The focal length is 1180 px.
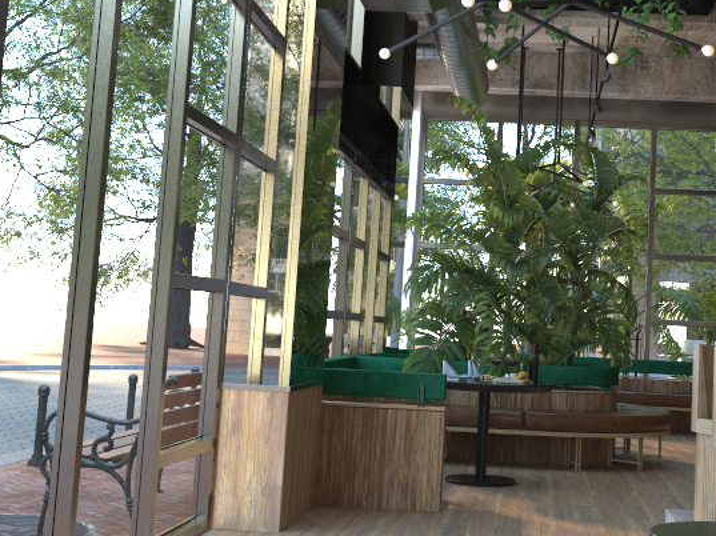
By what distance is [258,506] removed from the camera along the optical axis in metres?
6.63

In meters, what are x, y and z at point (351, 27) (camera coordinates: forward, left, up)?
(10.08, 0.06, 2.06)

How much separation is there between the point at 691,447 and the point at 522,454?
2893mm

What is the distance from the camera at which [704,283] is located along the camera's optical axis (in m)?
14.3

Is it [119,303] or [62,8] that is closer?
[62,8]

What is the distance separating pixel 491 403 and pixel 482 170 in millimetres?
2176

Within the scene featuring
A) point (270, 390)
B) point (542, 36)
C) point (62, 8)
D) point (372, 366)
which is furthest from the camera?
point (542, 36)

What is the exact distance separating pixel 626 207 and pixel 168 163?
9.73 meters

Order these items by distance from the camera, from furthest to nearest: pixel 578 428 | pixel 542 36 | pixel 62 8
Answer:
pixel 542 36
pixel 578 428
pixel 62 8

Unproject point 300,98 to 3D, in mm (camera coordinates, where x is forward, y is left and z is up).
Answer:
(6713, 322, 961)

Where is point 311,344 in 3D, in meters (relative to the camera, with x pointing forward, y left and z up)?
(7.20, 0.27, -0.45)

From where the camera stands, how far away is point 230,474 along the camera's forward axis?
21.8 ft

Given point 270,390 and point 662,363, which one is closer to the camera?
point 270,390

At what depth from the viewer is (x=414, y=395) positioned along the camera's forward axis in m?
7.56

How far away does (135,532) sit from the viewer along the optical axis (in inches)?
222

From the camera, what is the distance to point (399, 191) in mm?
10962

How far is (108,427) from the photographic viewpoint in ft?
17.1

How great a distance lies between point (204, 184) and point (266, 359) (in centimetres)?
103

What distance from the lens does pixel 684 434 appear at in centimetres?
1386

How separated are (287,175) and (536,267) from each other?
13.9 feet

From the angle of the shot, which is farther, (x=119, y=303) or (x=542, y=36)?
(x=542, y=36)

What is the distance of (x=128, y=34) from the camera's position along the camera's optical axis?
511cm

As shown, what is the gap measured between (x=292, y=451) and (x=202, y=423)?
0.56 metres
